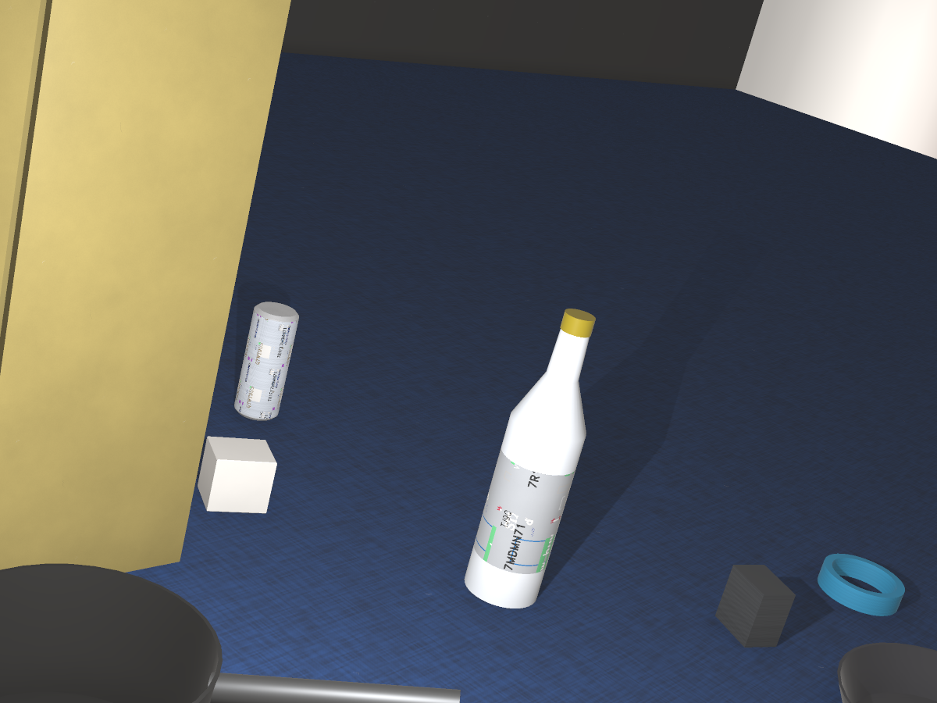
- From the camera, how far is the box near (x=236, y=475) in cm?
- 137 centimeters.
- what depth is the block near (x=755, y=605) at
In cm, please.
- 137 centimeters.
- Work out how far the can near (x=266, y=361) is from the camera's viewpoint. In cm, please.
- 157 centimeters.
